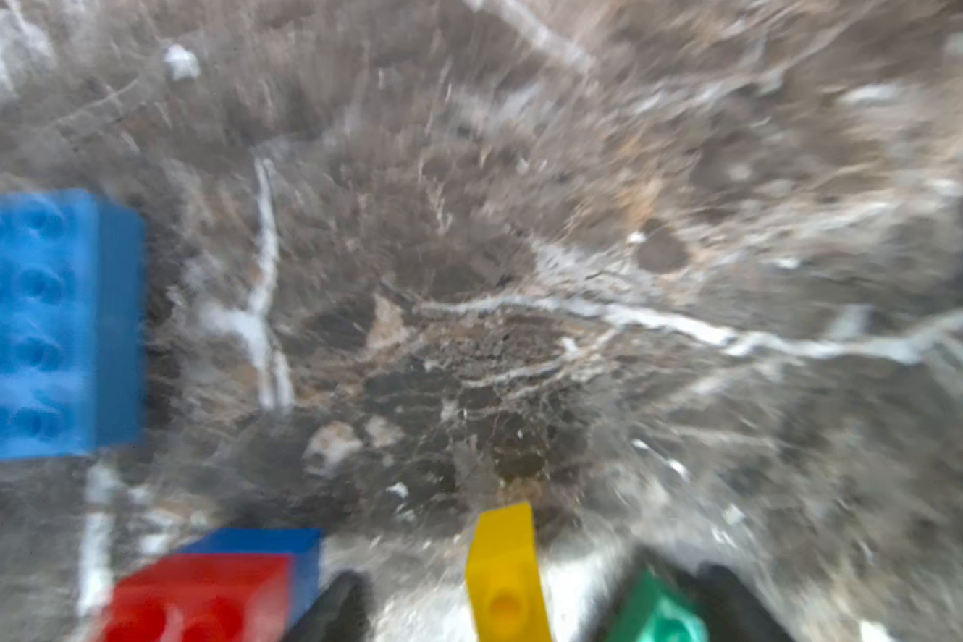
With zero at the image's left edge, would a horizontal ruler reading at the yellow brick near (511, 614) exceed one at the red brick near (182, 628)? yes
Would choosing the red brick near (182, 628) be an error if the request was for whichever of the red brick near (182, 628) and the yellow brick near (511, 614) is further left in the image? no
